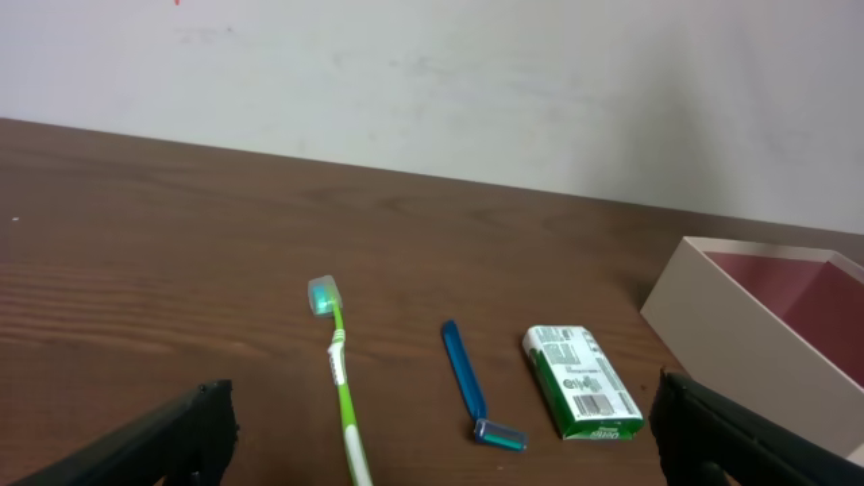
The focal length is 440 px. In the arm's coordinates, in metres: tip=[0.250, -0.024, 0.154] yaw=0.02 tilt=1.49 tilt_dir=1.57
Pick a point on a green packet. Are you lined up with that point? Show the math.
Green packet: at (589, 400)
Where the gripper would land if lowered vertically: below the image
Gap right in the image ≈ 0.138 m
Gap up in the image ≈ 0.132 m
Image right, in the arm's axes = (cos(yaw), sin(yaw)) = (cos(0.02), sin(0.02)) = (1.000, 0.020)
Image up, in the arm's axes = (-sin(yaw), cos(yaw)) = (-0.020, 1.000)
Move = gap right × image right + gap up × image up = 0.138 × (1.000, 0.020) + 0.132 × (-0.020, 1.000) = (0.135, 0.135) m
Goal = tip + move = (0.250, -0.024) + (0.135, 0.135) = (0.385, 0.111) m
Distance to move = √(0.135² + 0.135²) = 0.191 m
Lined up (within 0.02 m)? 0.191 ≥ 0.02, so no
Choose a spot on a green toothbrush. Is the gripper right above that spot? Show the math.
Green toothbrush: at (326, 301)
Where the gripper would land if lowered vertically: below the image
Gap right in the image ≈ -0.052 m
Gap up in the image ≈ 0.207 m
Image right, in the arm's axes = (cos(yaw), sin(yaw)) = (cos(0.02), sin(0.02)) = (1.000, 0.020)
Image up, in the arm's axes = (-sin(yaw), cos(yaw)) = (-0.020, 1.000)
Move = gap right × image right + gap up × image up = -0.052 × (1.000, 0.020) + 0.207 × (-0.020, 1.000) = (-0.056, 0.206) m
Goal = tip + move = (0.250, -0.024) + (-0.056, 0.206) = (0.194, 0.182) m
Distance to move = √((-0.056)² + 0.206²) = 0.213 m
Lined up (within 0.02 m)? 0.213 ≥ 0.02, so no
